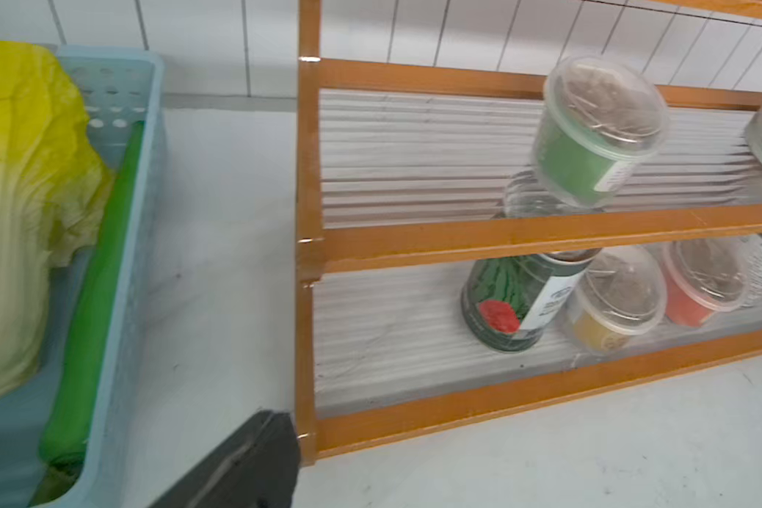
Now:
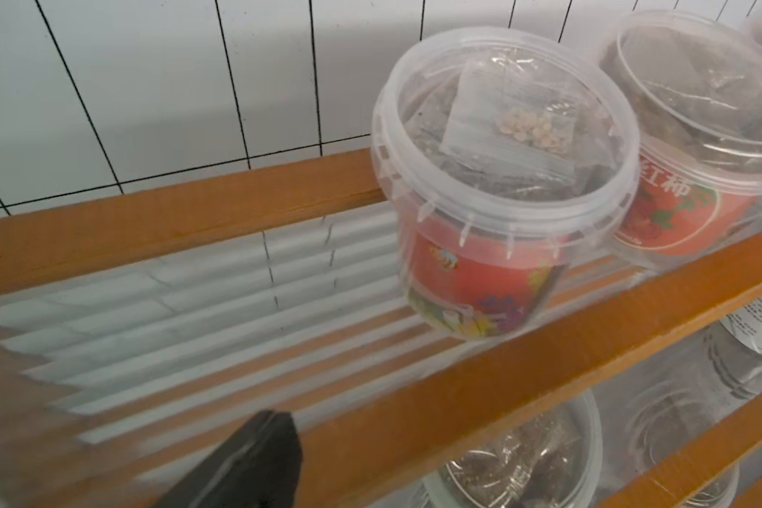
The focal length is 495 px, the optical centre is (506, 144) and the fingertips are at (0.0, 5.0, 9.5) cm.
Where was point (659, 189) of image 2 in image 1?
out of view
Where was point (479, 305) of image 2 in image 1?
out of view
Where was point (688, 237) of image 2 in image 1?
out of view
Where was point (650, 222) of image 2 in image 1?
out of view
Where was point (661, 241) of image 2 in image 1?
out of view
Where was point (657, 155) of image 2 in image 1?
out of view
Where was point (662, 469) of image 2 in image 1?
[699, 208]
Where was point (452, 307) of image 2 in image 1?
out of view
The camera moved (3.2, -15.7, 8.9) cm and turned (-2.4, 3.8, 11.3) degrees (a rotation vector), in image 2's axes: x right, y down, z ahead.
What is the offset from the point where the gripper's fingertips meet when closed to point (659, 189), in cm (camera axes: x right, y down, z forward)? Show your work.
Same point in image 1: out of view, so can't triangulate
Estimated depth ≈ 15.6 cm
Right of the camera = (x − centre x) × depth ÷ focal length = (659 − 506) × 15.6 ÷ 495 = 4.8 cm
Down from the camera = (y − centre y) × depth ÷ focal length = (189 − 144) × 15.6 ÷ 495 = 1.4 cm
From the fingertips = (right, down, depth) − fingertips = (4.8, 1.4, 15.6) − (0.0, 5.0, 9.5) = (4.8, -3.6, 6.1) cm
Between the fingers? no
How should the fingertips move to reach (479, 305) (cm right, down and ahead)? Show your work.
Same point in image 1: out of view, so can't triangulate
Estimated depth ≈ 13.5 cm
Right of the camera ≈ -0.7 cm
Down from the camera ≈ 4.1 cm
From the fingertips = (right, down, depth) − fingertips = (-0.7, 4.1, 13.5) − (0.0, 5.0, 9.5) = (-0.7, -0.9, 4.0) cm
Between the fingers? no
